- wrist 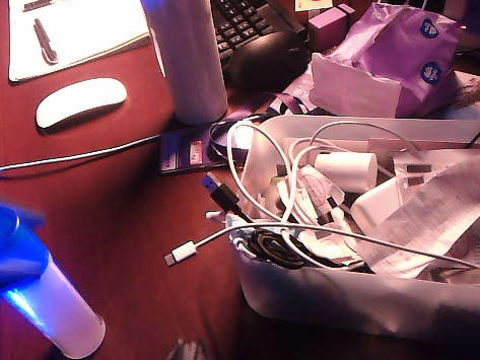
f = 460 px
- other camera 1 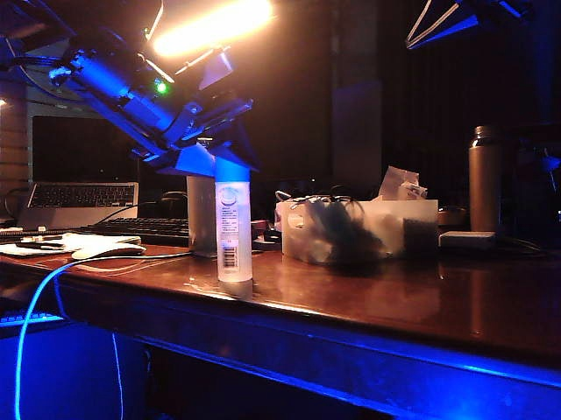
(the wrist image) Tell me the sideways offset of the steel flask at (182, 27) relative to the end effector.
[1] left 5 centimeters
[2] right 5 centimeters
1
